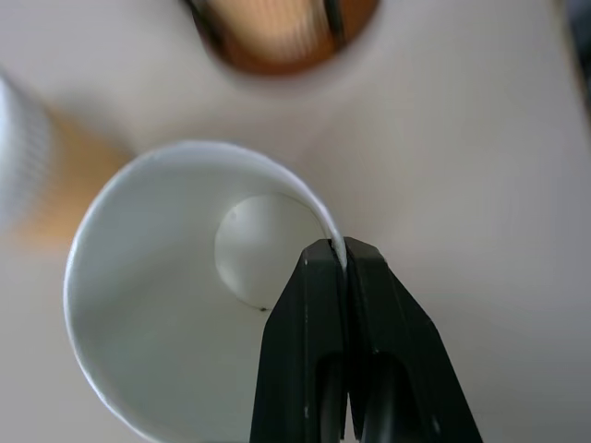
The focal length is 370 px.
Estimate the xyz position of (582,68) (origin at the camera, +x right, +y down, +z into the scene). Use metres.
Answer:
(0.128, -0.069, 0.160)

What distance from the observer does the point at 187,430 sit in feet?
0.28

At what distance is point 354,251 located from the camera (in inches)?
3.17

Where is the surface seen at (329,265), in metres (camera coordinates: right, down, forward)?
(0.007, 0.009, 0.075)

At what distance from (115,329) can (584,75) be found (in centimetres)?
21.0

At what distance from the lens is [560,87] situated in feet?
0.53

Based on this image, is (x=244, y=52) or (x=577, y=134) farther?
(x=244, y=52)

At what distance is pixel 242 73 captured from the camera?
19.9cm

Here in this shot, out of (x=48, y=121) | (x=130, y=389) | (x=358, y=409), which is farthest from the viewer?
(x=48, y=121)

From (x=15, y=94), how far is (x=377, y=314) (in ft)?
0.50

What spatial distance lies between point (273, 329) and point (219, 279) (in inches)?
3.63

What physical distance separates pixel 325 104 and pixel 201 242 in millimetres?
96

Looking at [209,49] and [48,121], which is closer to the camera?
[48,121]

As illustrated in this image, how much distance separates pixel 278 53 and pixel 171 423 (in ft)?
0.58

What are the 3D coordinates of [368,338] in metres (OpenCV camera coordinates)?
(0.012, 0.019, 0.061)

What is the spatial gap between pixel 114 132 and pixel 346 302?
0.642 feet

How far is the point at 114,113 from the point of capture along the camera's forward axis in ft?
0.71

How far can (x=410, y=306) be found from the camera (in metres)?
0.07

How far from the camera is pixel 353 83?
18.4 centimetres

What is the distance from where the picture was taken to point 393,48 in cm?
18.2

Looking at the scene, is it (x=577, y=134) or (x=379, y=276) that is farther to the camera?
(x=577, y=134)

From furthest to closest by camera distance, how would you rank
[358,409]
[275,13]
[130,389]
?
[275,13]
[130,389]
[358,409]

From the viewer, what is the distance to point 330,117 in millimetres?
184
